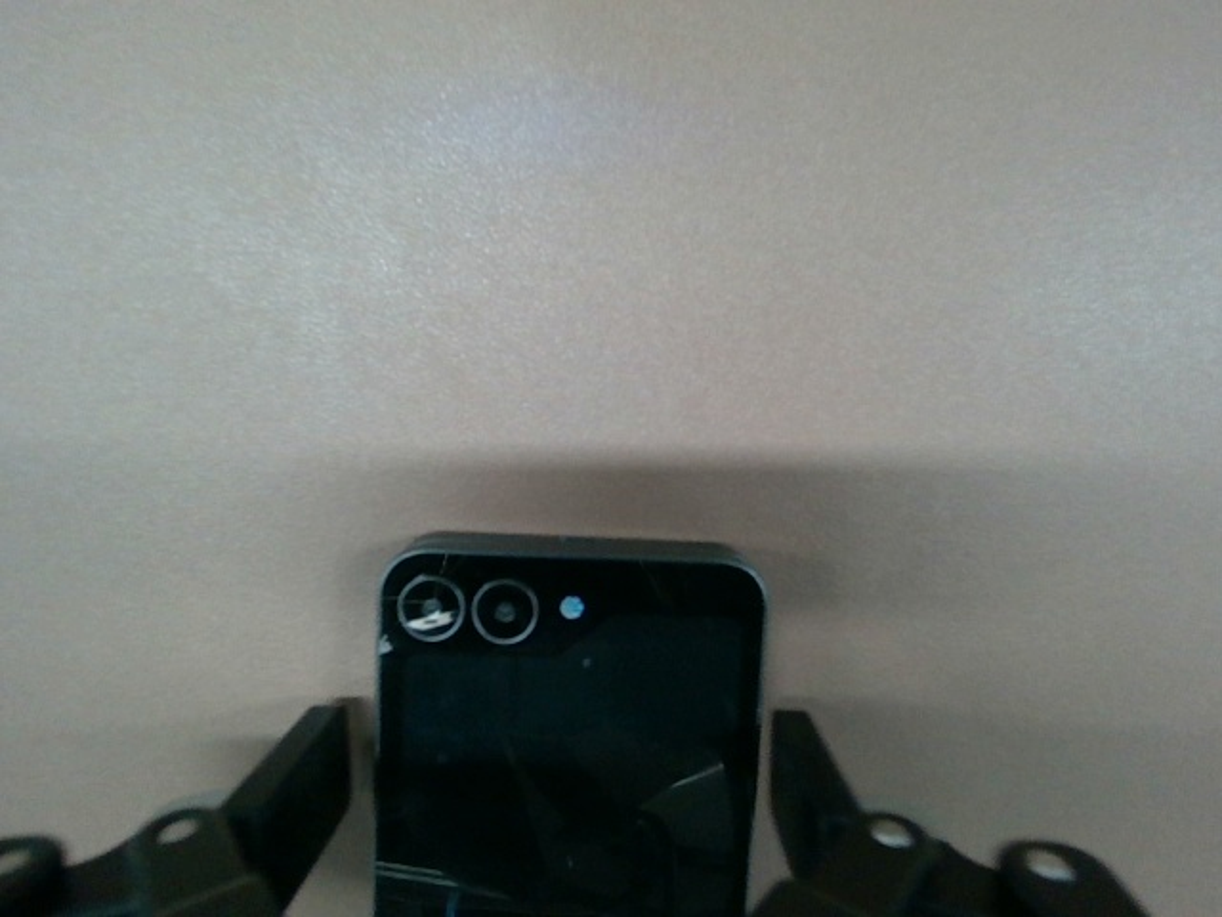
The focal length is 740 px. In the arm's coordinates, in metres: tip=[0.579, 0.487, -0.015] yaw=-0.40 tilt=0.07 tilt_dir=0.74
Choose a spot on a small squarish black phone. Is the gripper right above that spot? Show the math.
Small squarish black phone: at (573, 671)
Where the gripper would land: (567, 730)
Offset right in the image ≈ 0.002 m
Offset up in the image ≈ 0.023 m
Image right, in the arm's axes = (cos(yaw), sin(yaw)) = (cos(-0.40), sin(-0.40)) = (0.921, -0.389)
Image up, in the arm's axes = (-sin(yaw), cos(yaw)) = (0.389, 0.921)
Move = offset right * image right + offset up * image up = 0.002 * (0.921, -0.389) + 0.023 * (0.389, 0.921) = (0.011, 0.020) m
New position = tip + move = (0.579, 0.487) + (0.011, 0.020) = (0.590, 0.507) m
Length of the move = sqrt(0.011^2 + 0.020^2) = 0.023 m
Lined up (within 0.02 m)? 0.023 >= 0.02, so no
